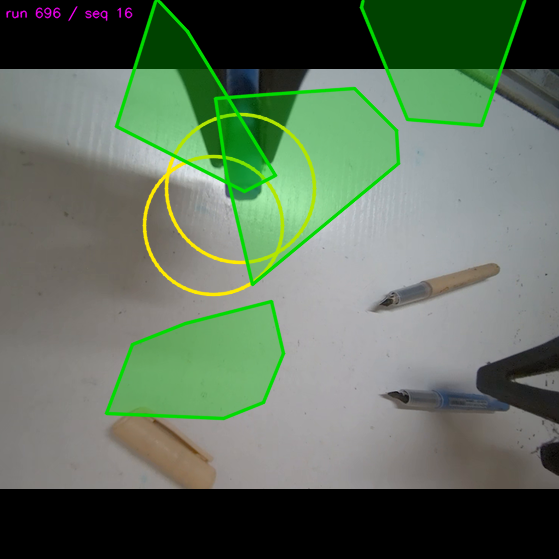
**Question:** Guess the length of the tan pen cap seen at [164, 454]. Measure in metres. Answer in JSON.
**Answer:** {"estimate_m": 0.058}

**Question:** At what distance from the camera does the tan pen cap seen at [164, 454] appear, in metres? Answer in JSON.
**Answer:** {"estimate_m": 0.128}

